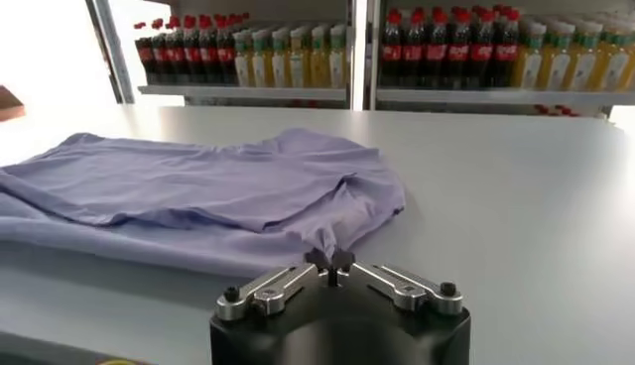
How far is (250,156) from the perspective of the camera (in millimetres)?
471

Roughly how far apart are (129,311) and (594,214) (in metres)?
0.459

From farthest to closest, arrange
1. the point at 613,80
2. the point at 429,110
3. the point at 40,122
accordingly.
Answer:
the point at 429,110
the point at 613,80
the point at 40,122

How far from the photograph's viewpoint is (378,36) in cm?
106.7

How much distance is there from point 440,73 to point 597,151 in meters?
0.696

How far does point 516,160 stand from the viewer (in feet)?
1.523

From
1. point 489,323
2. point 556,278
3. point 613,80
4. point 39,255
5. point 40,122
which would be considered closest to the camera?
point 489,323

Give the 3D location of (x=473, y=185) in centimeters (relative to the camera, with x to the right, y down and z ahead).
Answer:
(19.0, 0.0, 40.9)

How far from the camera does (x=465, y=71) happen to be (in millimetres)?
1073

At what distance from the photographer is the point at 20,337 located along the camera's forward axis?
242 millimetres

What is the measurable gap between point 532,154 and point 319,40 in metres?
0.865

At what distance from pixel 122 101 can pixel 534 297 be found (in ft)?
4.932

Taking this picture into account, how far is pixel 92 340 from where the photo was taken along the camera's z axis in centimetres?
23.5

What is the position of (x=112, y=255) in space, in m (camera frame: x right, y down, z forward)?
(-0.189, 0.063, 0.296)

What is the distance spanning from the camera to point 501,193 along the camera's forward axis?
0.391m

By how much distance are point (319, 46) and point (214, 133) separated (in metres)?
0.702

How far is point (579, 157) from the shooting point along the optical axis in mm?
466

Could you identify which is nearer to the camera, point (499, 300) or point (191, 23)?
point (499, 300)

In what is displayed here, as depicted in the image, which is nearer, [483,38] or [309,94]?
[483,38]

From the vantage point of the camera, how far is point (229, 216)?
32.5 centimetres

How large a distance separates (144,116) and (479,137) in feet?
2.190

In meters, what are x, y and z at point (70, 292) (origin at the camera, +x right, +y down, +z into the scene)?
(-0.211, 0.089, 0.275)

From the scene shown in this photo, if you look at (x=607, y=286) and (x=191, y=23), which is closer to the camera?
(x=607, y=286)
